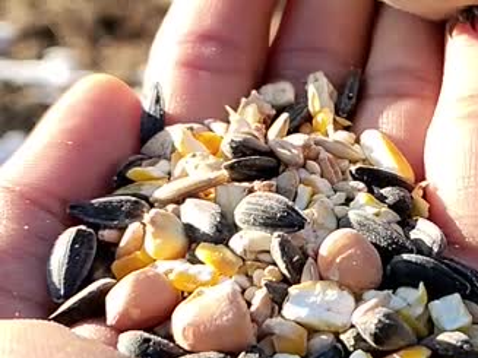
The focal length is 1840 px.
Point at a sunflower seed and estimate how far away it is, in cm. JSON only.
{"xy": [110, 211], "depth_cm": 25.3}
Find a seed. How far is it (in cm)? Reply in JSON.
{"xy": [426, 275], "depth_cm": 24.4}
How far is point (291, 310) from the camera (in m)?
0.236
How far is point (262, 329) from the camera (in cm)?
23.5
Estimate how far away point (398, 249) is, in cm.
24.7
